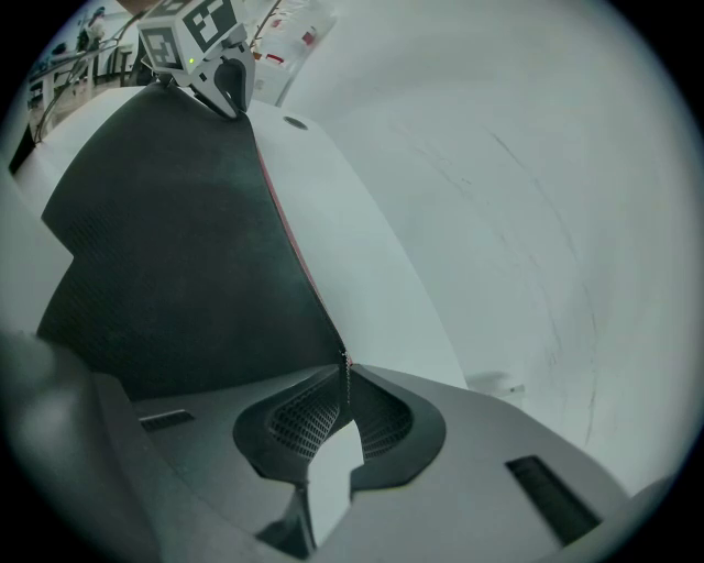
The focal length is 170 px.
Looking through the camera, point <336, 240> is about 201 millimetres away.
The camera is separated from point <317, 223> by 194 millimetres.
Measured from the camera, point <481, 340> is 362 millimetres away.
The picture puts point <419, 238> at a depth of 422 millimetres.
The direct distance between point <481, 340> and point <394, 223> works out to 406 millimetres.
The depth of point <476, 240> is 332 millimetres.
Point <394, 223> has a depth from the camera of 458 millimetres.
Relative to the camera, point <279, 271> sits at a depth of 126 millimetres.
